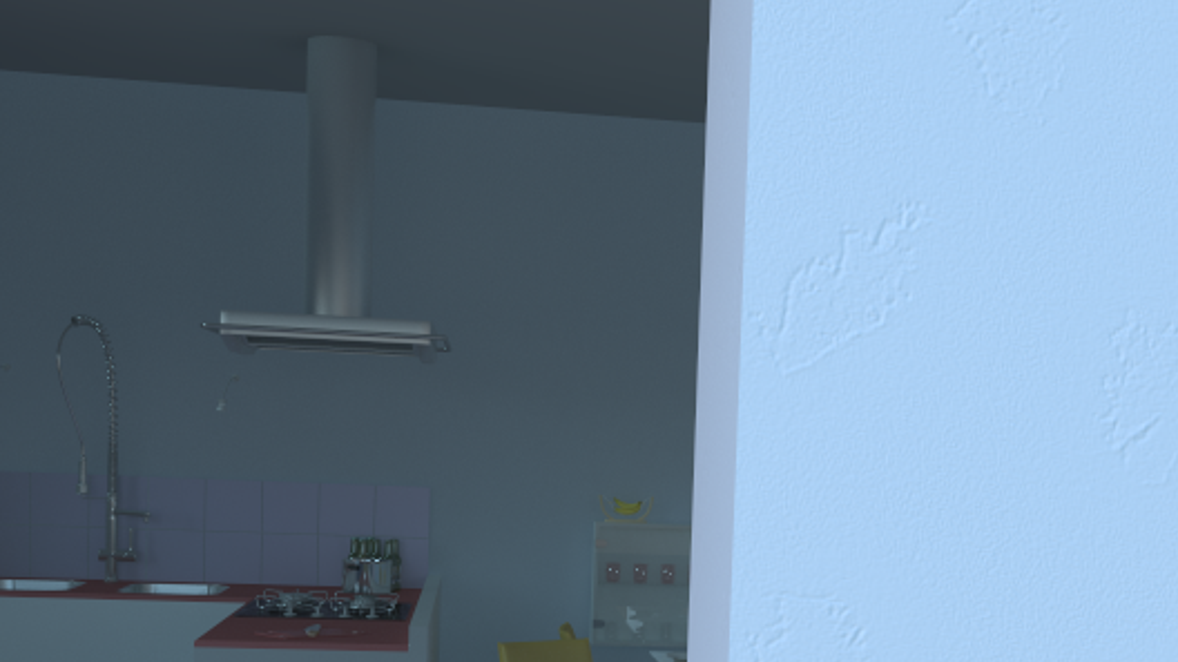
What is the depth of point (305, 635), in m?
5.481
